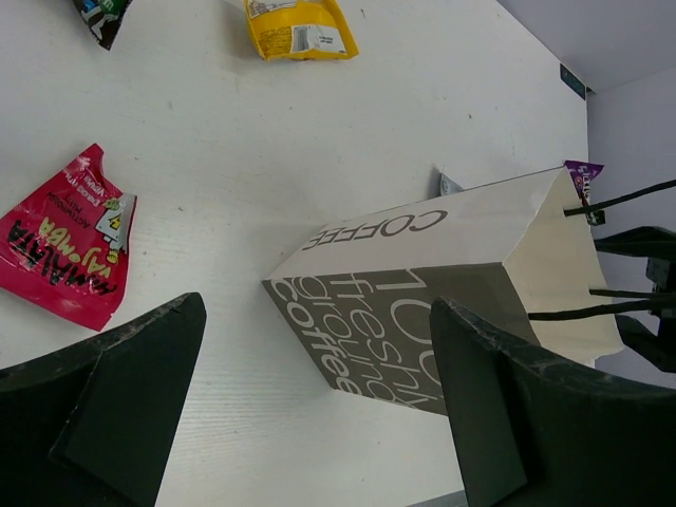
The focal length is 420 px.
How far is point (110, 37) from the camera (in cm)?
28.1
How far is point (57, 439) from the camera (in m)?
0.07
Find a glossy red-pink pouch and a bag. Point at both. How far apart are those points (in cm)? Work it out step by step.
Glossy red-pink pouch: at (64, 238), depth ≈ 26.8 cm
Bag: at (496, 247), depth ≈ 20.1 cm
Difference in the image plane ≈ 25.4 cm
Depth difference = 26.8 - 20.1 = 6.7 cm
Straight-line distance = √(difference in the image plane² + depth difference²) = √(25.4² + 6.7²) = 26.3 cm
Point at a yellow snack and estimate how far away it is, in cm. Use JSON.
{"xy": [287, 29], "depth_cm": 35.3}
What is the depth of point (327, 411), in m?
0.39
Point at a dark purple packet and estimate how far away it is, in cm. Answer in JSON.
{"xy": [104, 23], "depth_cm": 27.8}
